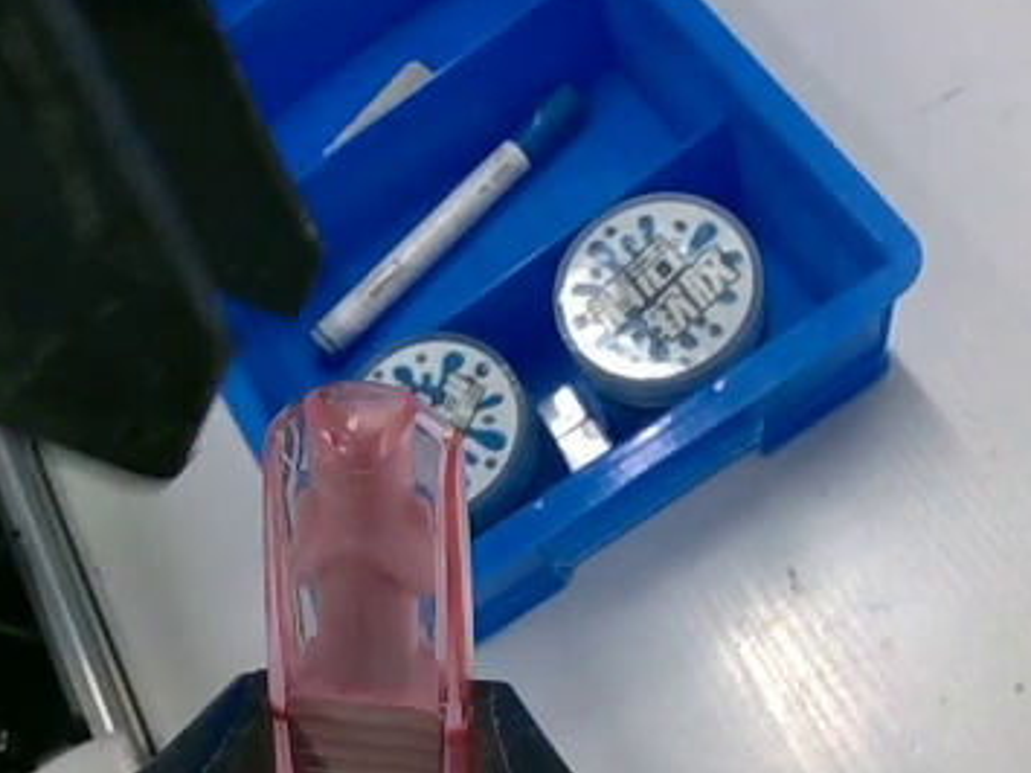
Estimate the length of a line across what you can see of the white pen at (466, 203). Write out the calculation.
True span ~ 13.9 cm
Edges: (320, 346), (578, 96)
Apparent span = sqrt((578 - 320)**2 + (346 - 96)**2) = 359 px
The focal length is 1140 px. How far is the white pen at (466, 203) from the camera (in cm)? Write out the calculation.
Depth = focal length * true span / apparent span = 1140 * 13.9 / 359 = 44.1 cm
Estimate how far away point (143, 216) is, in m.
0.078
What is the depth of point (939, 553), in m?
0.376
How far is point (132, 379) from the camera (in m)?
0.082
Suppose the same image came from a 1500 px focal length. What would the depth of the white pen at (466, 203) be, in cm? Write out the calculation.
Depth = focal length * true span / apparent span = 1500 * 13.9 / 359 = 58.1 cm
